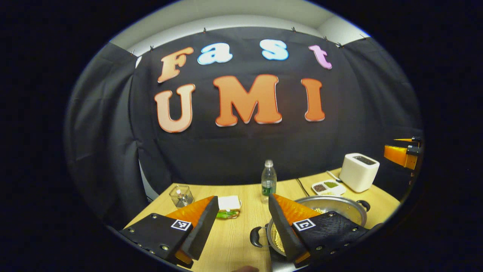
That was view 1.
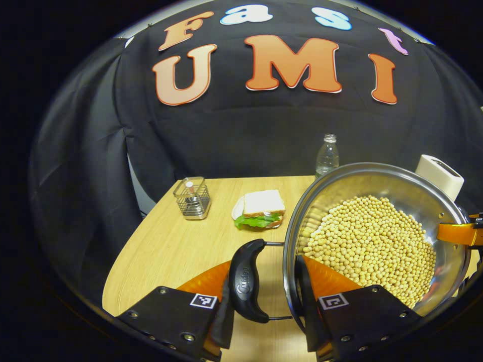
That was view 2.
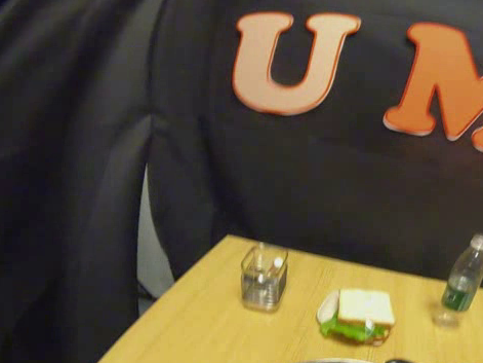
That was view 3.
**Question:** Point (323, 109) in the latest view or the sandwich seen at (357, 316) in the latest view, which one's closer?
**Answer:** The sandwich seen at (357, 316) in the latest view.

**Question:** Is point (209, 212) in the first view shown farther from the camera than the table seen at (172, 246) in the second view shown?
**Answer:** No.

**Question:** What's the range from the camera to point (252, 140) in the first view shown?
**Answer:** About 599 mm.

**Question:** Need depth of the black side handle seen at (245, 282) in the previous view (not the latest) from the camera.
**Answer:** About 87 mm.

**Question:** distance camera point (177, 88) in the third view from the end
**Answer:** About 584 mm.

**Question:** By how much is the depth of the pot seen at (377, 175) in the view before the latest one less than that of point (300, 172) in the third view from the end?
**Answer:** 475 mm.

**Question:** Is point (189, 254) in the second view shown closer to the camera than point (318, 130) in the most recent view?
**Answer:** Yes.

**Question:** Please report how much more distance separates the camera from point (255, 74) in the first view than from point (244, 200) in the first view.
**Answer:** About 87 mm.

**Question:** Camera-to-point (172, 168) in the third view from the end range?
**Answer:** About 673 mm.

